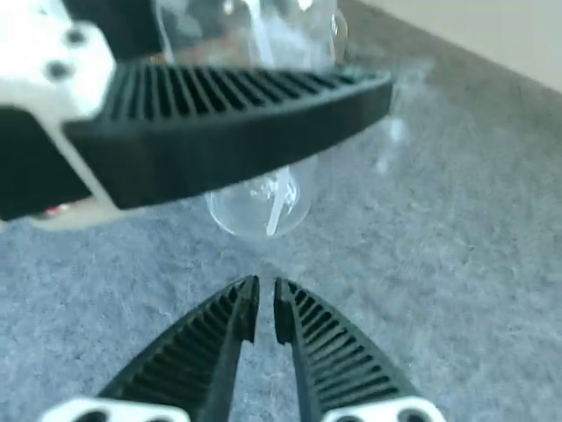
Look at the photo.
Distance from the point at [215, 261] to the point at [358, 63]? Report lengths in mm. Roughly is fine. Write numbers in words. Two hundred sixty-two millimetres
Distance from the point at [450, 277] to the point at [439, 256]? Report lengths in mm. Roughly is fine. Write numbers in words. Sixteen millimetres
Distance from the point at [482, 107] to the point at [372, 324]? Report lengths in mm. Roughly is fine. Write numbers in words. Two hundred fifty-two millimetres
Range to the point at [476, 381]? Report lengths in mm. Roughly is fine. Write numbers in words. Two hundred thirty-two millimetres
Quick one: how much further out is the point at [482, 107] than the point at [450, 277]? Report lengths in mm. Roughly is fine. Write numbers in words. One hundred ten millimetres
Quick one: depth of the point at [215, 261]? Report lengths in mm. Roughly is fine. Write numbers in words. Two hundred sixty millimetres
